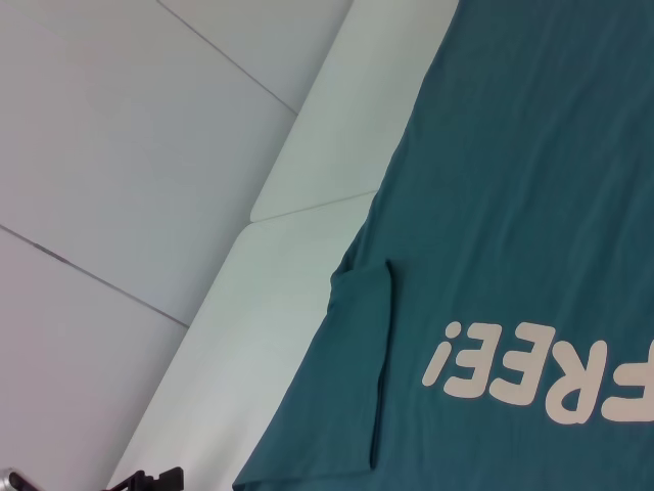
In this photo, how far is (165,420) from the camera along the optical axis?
30.12 inches

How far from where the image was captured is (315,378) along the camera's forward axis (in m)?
0.55

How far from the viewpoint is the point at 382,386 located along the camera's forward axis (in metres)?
0.48

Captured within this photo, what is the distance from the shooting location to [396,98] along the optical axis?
73.7 cm

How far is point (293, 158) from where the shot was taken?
91.0 centimetres

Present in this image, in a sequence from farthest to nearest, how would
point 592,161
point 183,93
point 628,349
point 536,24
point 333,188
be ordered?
point 183,93
point 333,188
point 536,24
point 592,161
point 628,349

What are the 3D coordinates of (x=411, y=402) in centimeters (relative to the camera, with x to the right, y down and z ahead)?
(5.6, 11.1, 44.5)

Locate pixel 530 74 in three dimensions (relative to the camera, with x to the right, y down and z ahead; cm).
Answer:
(17.3, -15.2, 54.7)

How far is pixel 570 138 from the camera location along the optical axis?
463 mm

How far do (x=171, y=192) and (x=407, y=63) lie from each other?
379mm

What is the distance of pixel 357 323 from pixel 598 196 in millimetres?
227

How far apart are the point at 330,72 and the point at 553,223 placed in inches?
25.08

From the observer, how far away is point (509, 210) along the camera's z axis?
0.47 metres

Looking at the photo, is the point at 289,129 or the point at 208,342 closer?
the point at 208,342

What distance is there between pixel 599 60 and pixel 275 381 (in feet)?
1.31

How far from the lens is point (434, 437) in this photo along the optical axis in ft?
1.35

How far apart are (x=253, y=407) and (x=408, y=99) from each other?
38.0 centimetres

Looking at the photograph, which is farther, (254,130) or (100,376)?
(254,130)

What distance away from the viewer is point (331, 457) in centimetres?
47.8

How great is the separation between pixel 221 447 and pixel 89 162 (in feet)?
1.43

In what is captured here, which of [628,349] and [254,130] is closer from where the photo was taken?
[628,349]

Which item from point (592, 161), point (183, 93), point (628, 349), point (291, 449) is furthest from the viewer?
point (183, 93)

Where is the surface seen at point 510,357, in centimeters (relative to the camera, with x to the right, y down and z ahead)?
(11.3, 7.0, 39.6)
